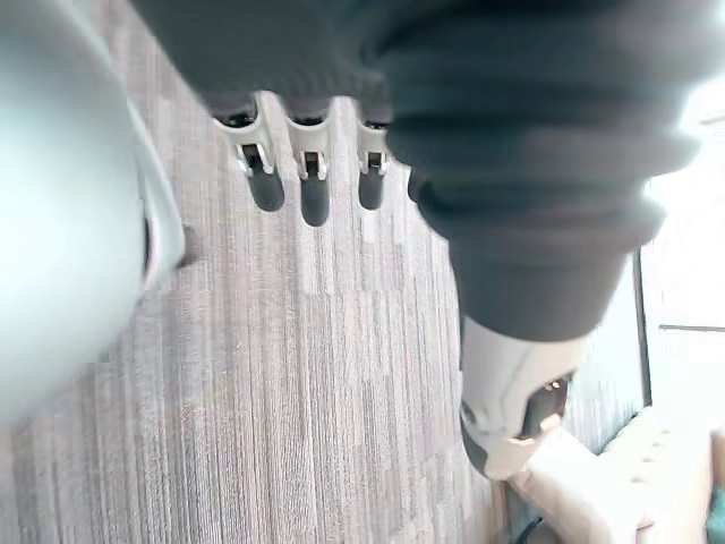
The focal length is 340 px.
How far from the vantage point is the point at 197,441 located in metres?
0.56

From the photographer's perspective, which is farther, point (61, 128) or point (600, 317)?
point (61, 128)

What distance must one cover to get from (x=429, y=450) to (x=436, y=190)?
100.4cm

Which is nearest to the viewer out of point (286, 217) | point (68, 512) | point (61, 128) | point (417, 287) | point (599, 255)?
point (599, 255)

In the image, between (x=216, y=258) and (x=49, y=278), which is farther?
(x=216, y=258)

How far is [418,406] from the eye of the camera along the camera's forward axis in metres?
0.92

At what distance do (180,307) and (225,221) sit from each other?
164 millimetres

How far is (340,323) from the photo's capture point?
0.76 metres

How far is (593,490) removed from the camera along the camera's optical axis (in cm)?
108.0

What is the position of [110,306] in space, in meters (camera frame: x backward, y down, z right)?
(-0.200, 0.015, -0.152)

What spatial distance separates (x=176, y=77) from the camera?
561mm

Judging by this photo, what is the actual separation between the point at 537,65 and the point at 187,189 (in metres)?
0.62

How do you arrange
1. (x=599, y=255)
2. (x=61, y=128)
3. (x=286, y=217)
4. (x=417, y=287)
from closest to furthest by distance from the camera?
1. (x=599, y=255)
2. (x=61, y=128)
3. (x=286, y=217)
4. (x=417, y=287)

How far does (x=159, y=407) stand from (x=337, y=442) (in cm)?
37.2

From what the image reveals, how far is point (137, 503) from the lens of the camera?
1.665 feet

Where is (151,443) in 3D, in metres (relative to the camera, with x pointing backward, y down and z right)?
(-0.521, 0.247, -0.333)

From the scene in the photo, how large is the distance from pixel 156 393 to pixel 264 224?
1.084 ft

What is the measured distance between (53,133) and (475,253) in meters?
0.18

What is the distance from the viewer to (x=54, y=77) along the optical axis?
5.68 inches

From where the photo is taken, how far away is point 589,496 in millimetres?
1052

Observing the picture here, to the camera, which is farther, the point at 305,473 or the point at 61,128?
the point at 305,473

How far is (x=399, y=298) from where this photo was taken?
882 mm

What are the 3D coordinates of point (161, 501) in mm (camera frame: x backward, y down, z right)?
(-527, 340, -323)
